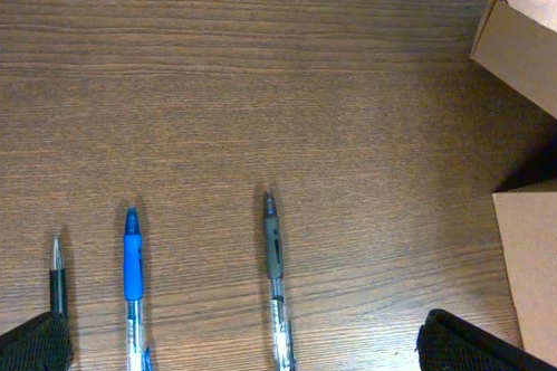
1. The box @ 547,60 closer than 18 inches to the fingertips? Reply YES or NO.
YES
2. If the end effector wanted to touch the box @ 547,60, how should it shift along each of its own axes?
right: 6.3 inches, up: 2.2 inches, forward: 5.4 inches
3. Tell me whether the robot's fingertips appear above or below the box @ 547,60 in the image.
below
